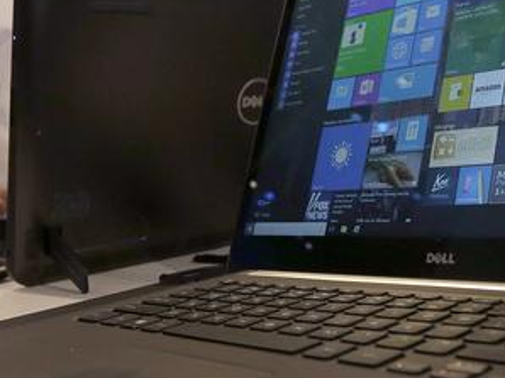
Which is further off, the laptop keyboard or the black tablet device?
black tablet device

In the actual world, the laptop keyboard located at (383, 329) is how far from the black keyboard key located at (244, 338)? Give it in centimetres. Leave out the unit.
7.2

